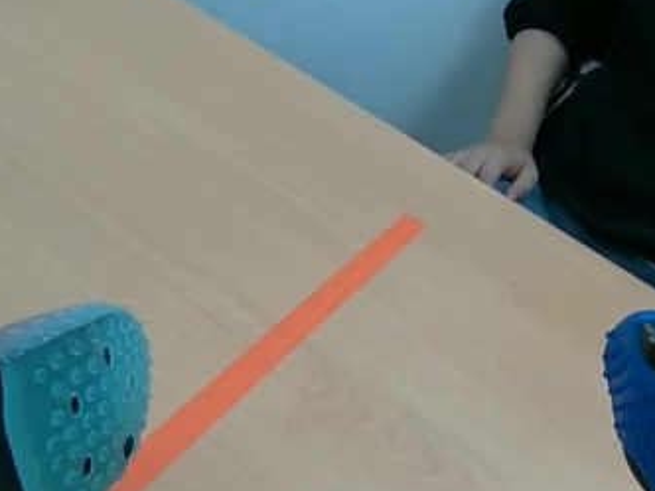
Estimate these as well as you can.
Is the surface at <42, 363> more than 3in from where the picture was taken? True or false?
true

What distance separates the surface at <289, 284> from the camera?
roughly 20.4in

Checking: how far is the surface at <474, 131> from my camera right now?
roughly 45.3in

What's the distance to the surface at <314, 320> from the camera position?
roughly 19.8in

Please determine how far apart the surface at <322, 403> and the surface at <202, 131> are.
roughly 10.2in

Quick one: the surface at <202, 131> nearer the lens than the surface at <322, 403>? True or false?
false

does the surface at <322, 40> exceed 19in in distance from the camera
True or false?
true

